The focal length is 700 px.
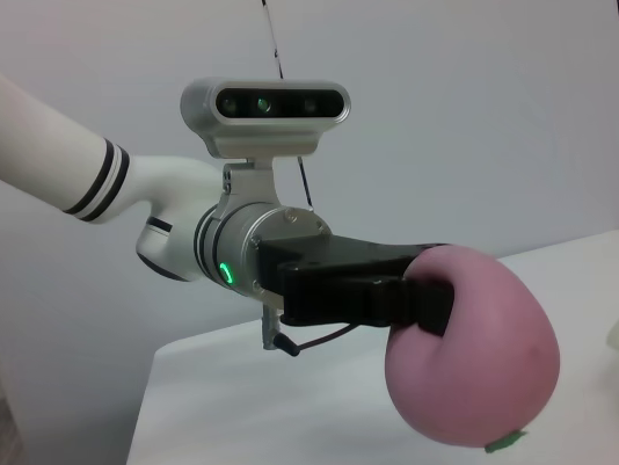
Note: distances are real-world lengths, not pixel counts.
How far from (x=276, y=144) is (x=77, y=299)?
50.5cm

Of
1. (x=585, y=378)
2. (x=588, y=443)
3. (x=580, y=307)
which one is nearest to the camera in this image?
(x=588, y=443)

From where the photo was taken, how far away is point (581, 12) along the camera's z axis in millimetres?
812

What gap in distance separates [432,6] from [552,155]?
0.754 ft

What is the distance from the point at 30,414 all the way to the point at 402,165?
0.527 meters

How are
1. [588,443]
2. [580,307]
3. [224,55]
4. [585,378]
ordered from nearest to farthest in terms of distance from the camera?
[588,443] < [585,378] < [580,307] < [224,55]

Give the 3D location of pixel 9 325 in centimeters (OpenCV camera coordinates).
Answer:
(-34.0, 10.6, 81.3)

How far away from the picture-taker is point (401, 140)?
826 mm

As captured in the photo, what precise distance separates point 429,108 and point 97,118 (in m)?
0.373

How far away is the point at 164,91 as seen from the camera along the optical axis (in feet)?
2.569

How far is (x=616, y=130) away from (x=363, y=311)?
2.205ft

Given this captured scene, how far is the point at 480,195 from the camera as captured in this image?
33.49 inches

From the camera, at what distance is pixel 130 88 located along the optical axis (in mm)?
778

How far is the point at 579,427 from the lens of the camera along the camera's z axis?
0.455 metres

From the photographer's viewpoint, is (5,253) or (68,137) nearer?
(68,137)

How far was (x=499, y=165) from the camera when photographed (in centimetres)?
84.4

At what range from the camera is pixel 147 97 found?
2.567 feet

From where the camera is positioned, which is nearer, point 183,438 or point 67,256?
point 183,438

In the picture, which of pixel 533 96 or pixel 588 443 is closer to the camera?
pixel 588 443

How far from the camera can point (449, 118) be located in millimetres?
826

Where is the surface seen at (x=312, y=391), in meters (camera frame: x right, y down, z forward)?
(0.003, 0.136, 0.599)

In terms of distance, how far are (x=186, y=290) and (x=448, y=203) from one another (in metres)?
0.331

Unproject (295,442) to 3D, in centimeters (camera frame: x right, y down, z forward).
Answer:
(-1.1, 15.5, 51.8)
